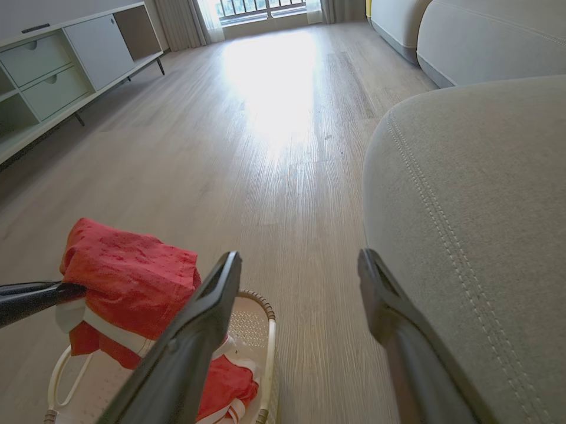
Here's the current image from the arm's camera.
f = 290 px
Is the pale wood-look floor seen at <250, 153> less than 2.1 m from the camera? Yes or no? Yes
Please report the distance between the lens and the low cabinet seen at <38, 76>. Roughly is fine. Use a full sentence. Along the camera's viewing axis, the low cabinet seen at <38, 76> is 1.3 m out.
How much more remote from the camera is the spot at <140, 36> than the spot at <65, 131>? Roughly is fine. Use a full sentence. The front-to-back separation from the spot at <65, 131> back to the spot at <140, 36> is 0.3 m.
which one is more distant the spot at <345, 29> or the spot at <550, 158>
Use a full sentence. From the camera's viewpoint, the farther of the spot at <345, 29> and the spot at <550, 158> is the spot at <345, 29>.
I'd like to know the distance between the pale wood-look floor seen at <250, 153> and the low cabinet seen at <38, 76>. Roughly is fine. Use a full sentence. Going straight from the pale wood-look floor seen at <250, 153> to the low cabinet seen at <38, 76> covers 1.0 m.
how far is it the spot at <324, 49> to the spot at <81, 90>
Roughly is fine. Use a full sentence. The vector from the spot at <324, 49> to the spot at <81, 90> has a length of 1.6 m.
